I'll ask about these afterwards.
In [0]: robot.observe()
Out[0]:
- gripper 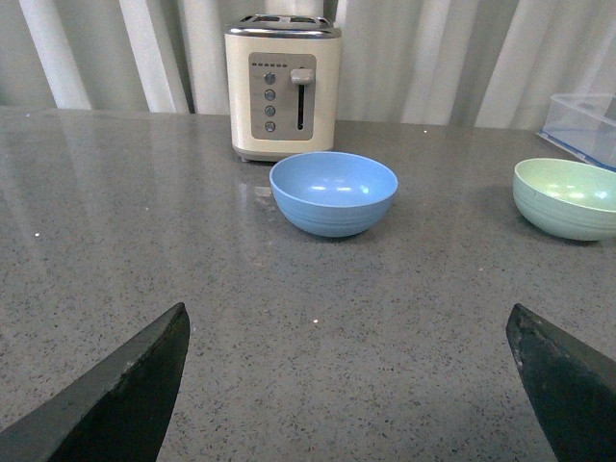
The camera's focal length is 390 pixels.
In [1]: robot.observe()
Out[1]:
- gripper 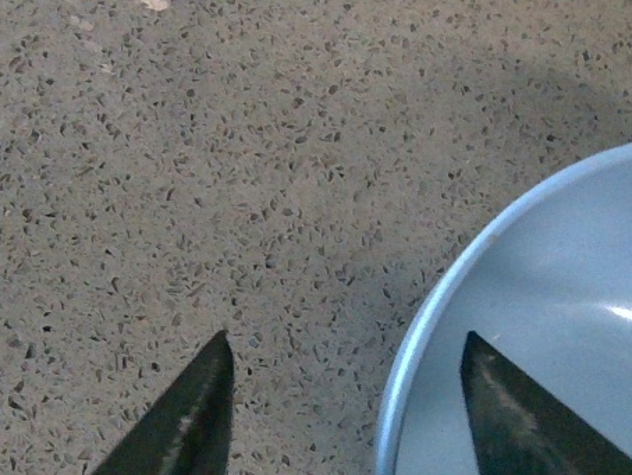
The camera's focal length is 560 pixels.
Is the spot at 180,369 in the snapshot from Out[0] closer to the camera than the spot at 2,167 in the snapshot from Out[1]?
yep
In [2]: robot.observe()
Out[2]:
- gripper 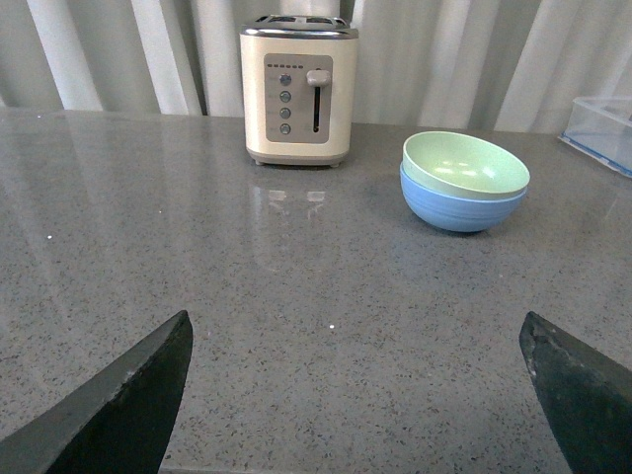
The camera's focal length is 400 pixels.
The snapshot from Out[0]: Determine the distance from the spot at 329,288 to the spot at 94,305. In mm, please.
196 millimetres
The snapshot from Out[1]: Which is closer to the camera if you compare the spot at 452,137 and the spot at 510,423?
the spot at 510,423
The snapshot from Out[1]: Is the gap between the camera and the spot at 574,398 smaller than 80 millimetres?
nope
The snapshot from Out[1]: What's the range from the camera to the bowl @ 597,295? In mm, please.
142 millimetres
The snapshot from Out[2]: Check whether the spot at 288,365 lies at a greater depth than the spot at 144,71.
nope
